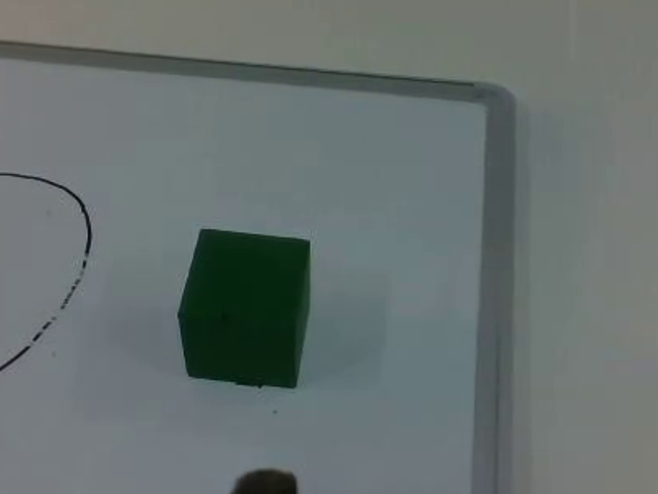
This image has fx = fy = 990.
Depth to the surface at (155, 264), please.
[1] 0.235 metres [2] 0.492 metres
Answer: [2]
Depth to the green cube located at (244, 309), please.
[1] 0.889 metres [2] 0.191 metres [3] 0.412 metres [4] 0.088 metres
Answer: [3]
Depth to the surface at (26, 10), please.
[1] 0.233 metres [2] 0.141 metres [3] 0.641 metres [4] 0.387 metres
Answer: [3]
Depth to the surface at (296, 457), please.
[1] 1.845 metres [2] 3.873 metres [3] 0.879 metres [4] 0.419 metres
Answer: [4]
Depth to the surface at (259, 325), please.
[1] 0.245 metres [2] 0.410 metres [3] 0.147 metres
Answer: [2]
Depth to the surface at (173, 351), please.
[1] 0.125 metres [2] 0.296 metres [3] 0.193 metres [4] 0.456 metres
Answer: [4]
